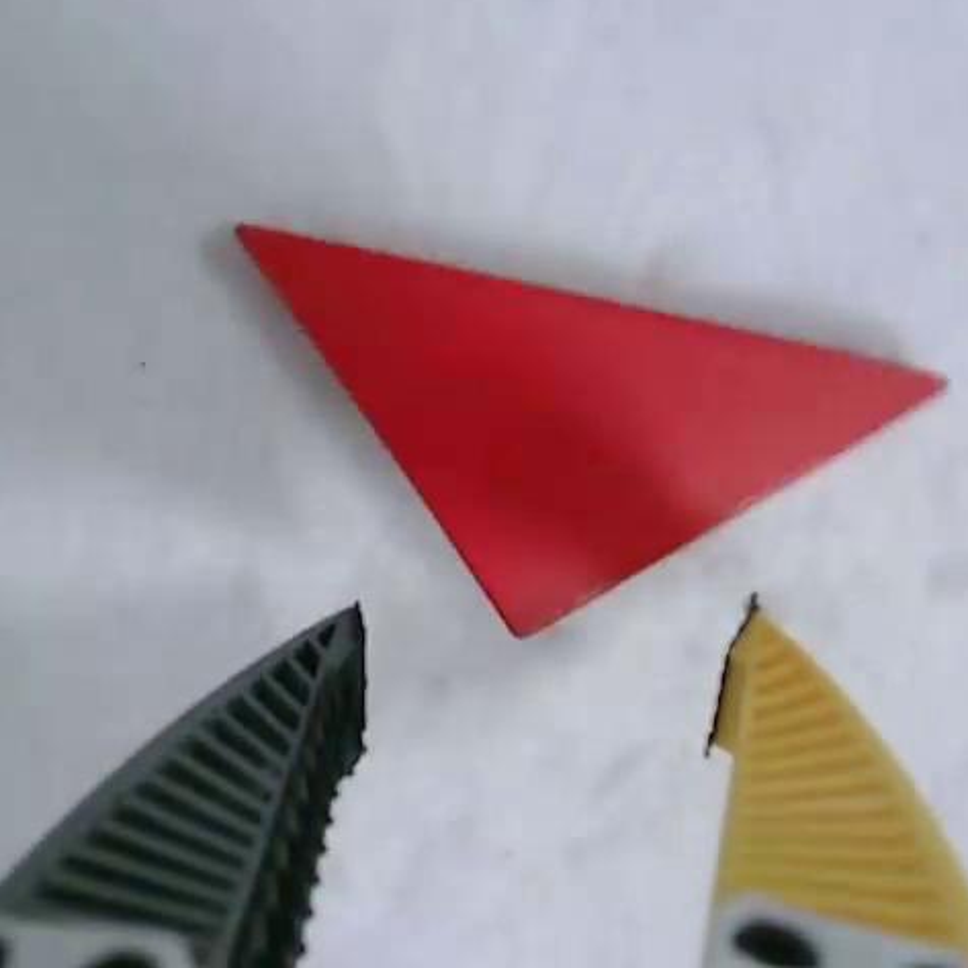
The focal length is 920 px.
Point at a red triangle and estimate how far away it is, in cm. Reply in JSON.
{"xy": [576, 434], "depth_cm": 12.6}
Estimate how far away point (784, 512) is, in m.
0.13
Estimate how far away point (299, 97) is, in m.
0.12
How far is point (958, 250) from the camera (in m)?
0.12
